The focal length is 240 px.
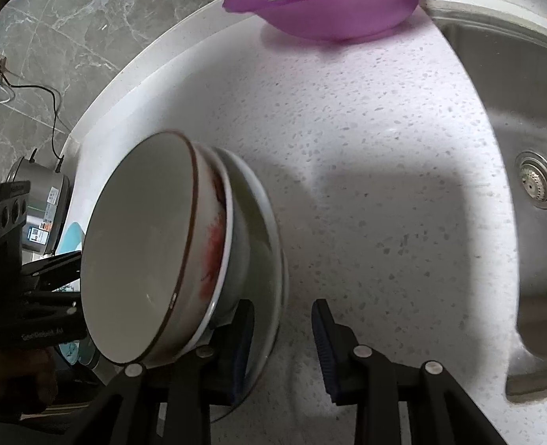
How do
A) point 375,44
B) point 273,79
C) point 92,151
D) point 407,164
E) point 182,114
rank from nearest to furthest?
point 407,164
point 375,44
point 273,79
point 182,114
point 92,151

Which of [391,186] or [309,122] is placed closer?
[391,186]

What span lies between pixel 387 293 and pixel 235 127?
18.1cm

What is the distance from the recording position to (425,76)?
0.134 metres

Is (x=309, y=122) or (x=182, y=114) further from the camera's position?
(x=182, y=114)

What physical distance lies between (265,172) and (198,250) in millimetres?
108

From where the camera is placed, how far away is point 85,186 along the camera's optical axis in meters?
0.413

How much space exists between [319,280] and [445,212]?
8.3 cm

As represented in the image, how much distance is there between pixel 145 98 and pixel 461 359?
518 mm

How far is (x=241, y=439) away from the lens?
12.4cm

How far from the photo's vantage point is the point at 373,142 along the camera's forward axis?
0.142m

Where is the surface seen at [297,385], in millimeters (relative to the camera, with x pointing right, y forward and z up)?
(14, 121, -97)

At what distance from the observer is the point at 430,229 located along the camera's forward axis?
112 mm

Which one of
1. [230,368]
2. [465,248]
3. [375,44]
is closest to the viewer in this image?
[230,368]

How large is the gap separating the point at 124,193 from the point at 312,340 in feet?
0.519

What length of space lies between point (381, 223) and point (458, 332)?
75 millimetres

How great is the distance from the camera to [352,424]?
0.320 feet

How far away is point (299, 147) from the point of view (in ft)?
0.550

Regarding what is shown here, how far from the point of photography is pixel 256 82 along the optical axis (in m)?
0.214

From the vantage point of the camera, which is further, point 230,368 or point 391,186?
point 391,186

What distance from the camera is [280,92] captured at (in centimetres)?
19.4

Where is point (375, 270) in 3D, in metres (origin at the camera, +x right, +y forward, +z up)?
(0.055, 0.121, -0.025)

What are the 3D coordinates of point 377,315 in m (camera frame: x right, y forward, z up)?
(0.055, 0.114, -0.049)
